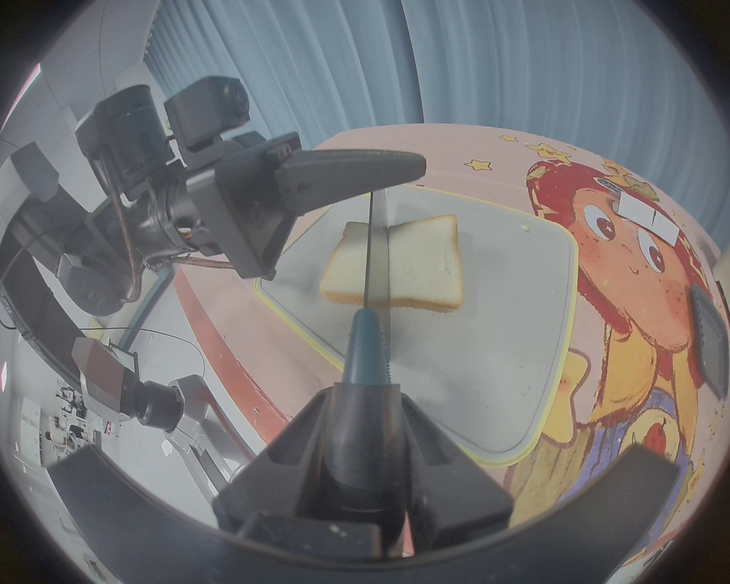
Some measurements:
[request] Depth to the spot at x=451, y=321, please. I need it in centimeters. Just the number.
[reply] 11.6
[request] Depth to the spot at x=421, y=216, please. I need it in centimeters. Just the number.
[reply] 17.5
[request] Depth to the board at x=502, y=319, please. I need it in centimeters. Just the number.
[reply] 10.7
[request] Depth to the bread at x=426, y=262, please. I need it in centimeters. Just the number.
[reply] 13.3
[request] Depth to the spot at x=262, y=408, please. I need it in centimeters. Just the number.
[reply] 11.7
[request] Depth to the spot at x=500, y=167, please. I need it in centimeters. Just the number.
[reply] 20.2
